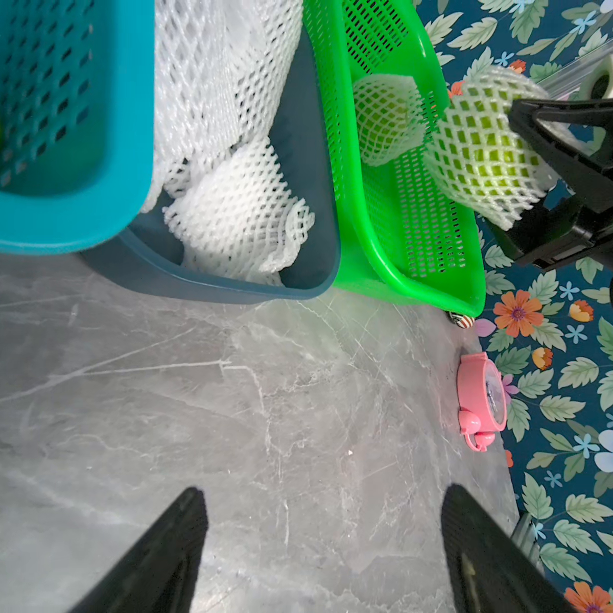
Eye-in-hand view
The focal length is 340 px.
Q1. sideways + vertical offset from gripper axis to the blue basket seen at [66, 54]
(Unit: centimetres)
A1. The in-plane displacement from the gripper axis to the blue basket seen at [66, 54] amounts to 9 cm to the left and 11 cm up.

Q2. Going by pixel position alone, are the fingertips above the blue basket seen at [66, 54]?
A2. No.

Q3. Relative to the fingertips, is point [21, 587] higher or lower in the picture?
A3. In the picture, point [21, 587] appears lower than the fingertips.

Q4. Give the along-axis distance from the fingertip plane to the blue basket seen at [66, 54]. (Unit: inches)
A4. The blue basket seen at [66, 54]: 3 in.

